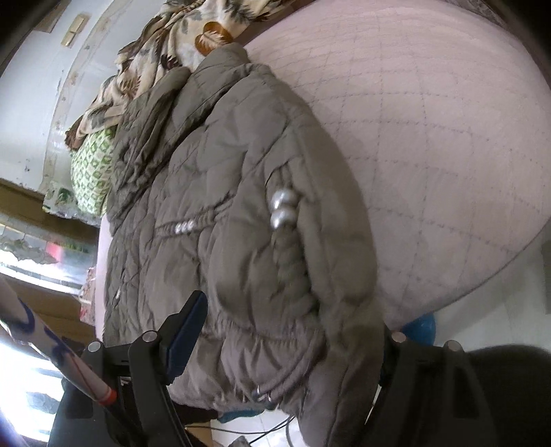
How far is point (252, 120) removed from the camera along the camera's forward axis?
14.9cm

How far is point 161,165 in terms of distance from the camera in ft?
1.010

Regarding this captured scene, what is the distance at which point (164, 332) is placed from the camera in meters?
0.072

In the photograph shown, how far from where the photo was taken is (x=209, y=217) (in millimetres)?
159

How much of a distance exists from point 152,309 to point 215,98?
0.888ft

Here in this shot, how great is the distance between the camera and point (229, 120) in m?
0.185

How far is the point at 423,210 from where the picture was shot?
0.319 ft

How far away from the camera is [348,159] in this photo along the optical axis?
5.32 inches

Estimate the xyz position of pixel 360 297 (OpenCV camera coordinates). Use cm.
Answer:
(3.6, 2.5, 7.9)

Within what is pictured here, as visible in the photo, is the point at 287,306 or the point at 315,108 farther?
the point at 315,108

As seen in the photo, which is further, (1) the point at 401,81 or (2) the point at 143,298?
(2) the point at 143,298

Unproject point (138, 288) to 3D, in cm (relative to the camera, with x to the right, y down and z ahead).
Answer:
(-17.4, 6.8, 22.9)

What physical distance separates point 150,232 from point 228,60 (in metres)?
0.287

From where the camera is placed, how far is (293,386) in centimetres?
7.4

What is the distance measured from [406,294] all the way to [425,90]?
0.154 m

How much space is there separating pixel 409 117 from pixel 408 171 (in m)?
0.047

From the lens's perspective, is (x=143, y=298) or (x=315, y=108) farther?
(x=143, y=298)

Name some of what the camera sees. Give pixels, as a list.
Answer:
- green patterned pillow (93, 172)
